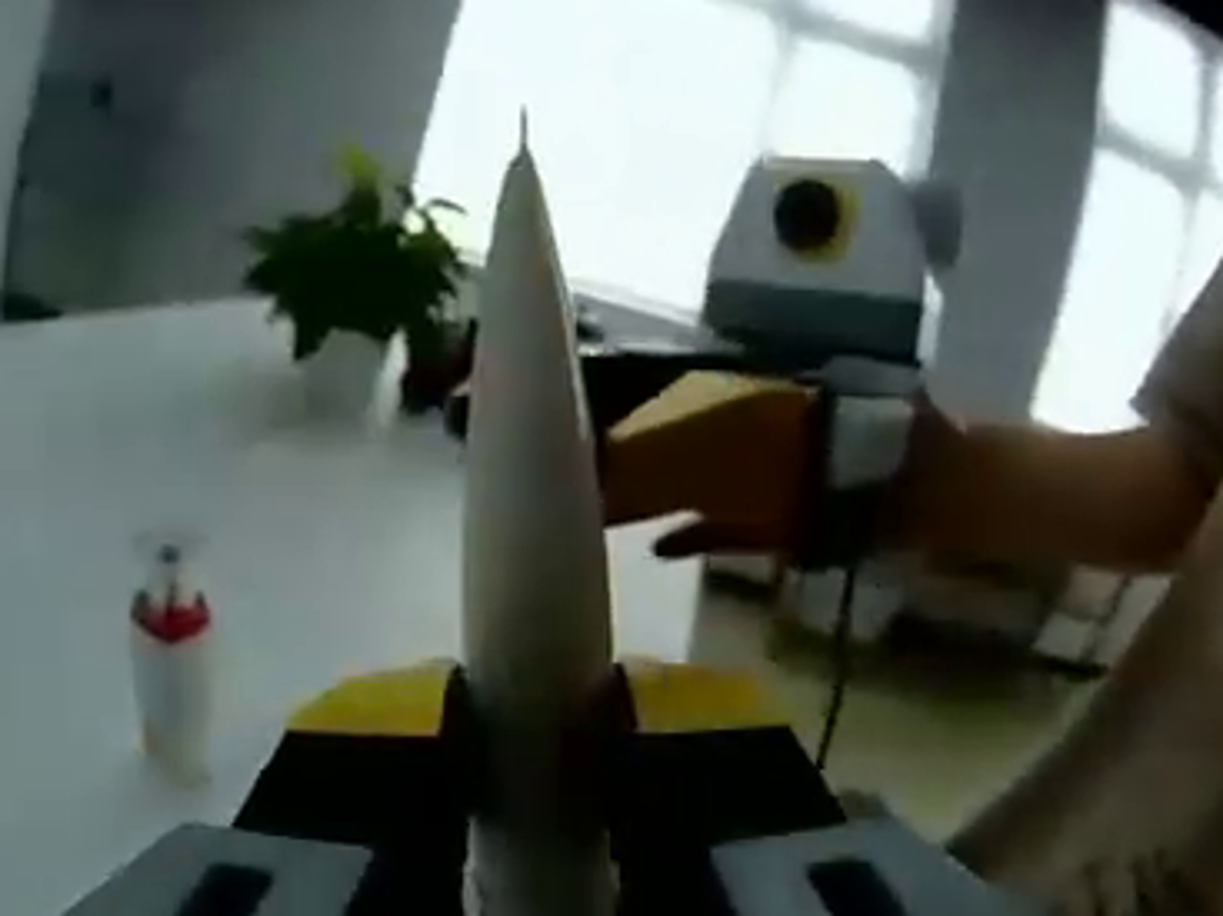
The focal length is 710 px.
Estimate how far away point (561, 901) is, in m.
0.09
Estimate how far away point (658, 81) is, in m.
2.24
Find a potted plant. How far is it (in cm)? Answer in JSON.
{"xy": [354, 288], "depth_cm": 101.6}
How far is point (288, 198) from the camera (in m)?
2.59
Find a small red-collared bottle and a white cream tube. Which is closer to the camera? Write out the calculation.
Small red-collared bottle: at (171, 667), depth ≈ 32.3 cm
White cream tube: at (531, 614), depth ≈ 9.7 cm
Comparison: 9.7 < 32.3
Answer: white cream tube
